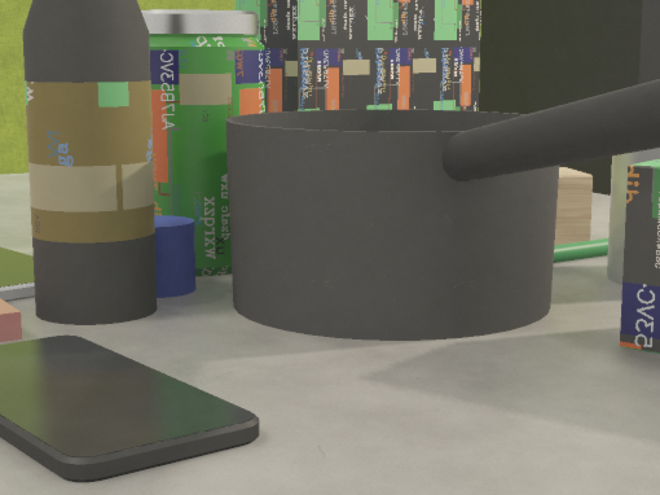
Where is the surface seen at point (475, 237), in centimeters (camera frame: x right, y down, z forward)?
(6.6, -0.4, 53.9)

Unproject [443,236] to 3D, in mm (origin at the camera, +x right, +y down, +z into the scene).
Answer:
(51, -5, 534)

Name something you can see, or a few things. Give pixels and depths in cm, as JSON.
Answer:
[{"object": "phone", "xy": [84, 407], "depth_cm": 41.6}, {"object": "pot", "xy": [425, 207], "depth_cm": 53.0}]

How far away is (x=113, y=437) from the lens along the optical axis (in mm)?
385

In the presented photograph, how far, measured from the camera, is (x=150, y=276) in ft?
1.934

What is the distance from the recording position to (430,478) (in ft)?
1.217

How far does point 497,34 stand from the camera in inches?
81.48

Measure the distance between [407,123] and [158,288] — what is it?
0.570 ft

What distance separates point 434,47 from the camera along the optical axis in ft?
2.809

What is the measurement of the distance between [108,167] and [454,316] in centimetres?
17.7

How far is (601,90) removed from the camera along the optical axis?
1.837 meters

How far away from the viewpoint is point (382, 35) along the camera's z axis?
81.2 cm

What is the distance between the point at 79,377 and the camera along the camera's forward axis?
453 millimetres

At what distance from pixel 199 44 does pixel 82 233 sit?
151 millimetres

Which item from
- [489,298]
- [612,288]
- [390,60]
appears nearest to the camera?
[489,298]

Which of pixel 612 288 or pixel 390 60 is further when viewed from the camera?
pixel 390 60

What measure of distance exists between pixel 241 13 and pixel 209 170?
91 mm
